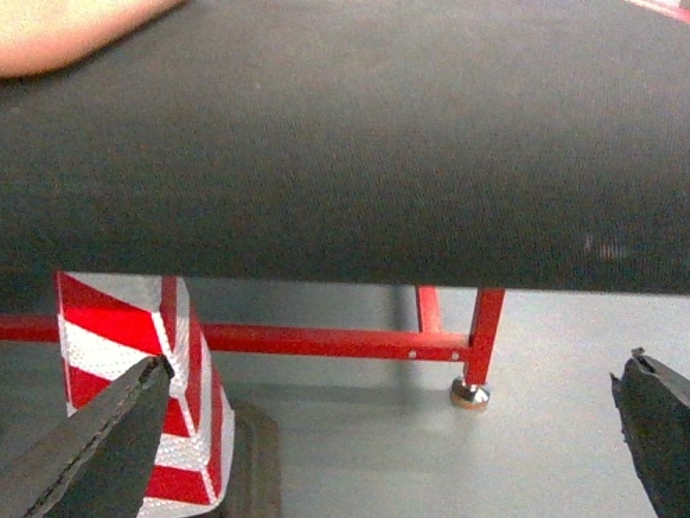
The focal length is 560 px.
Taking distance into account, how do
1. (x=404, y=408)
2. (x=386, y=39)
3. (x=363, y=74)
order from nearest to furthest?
(x=363, y=74), (x=386, y=39), (x=404, y=408)

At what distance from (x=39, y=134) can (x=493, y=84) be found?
20.2cm

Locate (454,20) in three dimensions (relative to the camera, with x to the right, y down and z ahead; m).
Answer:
(0.079, -0.174, 0.399)

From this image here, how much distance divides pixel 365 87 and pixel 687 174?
0.460ft

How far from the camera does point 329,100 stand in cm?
24.6

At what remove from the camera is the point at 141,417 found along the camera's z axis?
0.092m

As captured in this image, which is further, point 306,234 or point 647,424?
point 306,234

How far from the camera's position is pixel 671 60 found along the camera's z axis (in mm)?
310

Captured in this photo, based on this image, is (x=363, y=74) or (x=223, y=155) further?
(x=363, y=74)

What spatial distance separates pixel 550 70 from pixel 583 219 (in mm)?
104

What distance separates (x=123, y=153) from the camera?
22.0 cm

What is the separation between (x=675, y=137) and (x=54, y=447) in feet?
0.814

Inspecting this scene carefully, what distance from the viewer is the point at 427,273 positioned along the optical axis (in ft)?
0.791

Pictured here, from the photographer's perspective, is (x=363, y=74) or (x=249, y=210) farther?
(x=363, y=74)

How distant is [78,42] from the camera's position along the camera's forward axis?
0.862ft

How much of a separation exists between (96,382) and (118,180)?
0.543m

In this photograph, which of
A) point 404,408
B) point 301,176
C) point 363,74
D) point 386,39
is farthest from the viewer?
point 404,408

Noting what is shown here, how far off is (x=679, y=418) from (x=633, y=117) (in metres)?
0.195

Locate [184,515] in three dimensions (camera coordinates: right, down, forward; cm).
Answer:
(-22.8, 36.5, 79.1)

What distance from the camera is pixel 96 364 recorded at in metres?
0.671

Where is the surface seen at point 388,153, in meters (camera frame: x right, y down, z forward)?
(0.018, -0.042, 0.223)

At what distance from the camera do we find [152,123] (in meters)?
0.230

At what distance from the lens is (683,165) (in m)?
0.223
